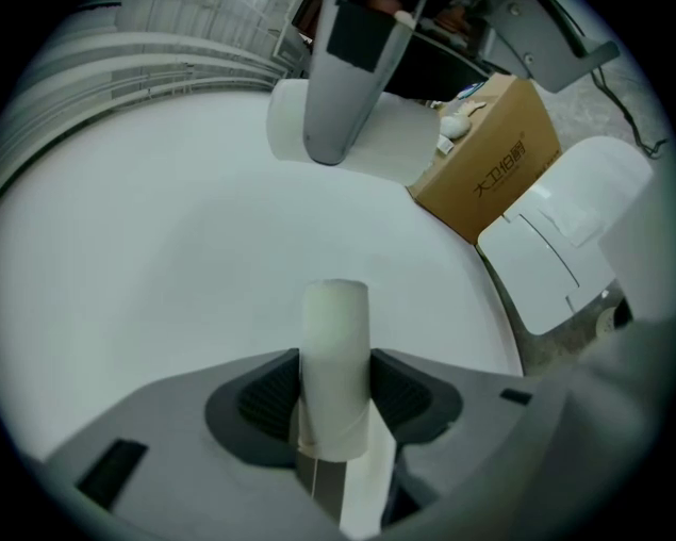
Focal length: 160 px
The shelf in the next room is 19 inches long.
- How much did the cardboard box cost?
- I can't tell its price from the photo.
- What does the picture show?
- A gripper holds a white cylinder over a white surface, with a larger white cylinder and a cardboard box further back.
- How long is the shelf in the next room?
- It is 19 inches long.
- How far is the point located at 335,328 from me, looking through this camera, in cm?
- Approx. 9.0 centimetres
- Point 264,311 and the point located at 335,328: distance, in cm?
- Approx. 11.6 centimetres
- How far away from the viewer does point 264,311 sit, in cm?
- Approx. 17.1 centimetres
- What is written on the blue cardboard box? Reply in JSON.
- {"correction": "The cardboard box is brown, not blue", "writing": "Chinese characters"}
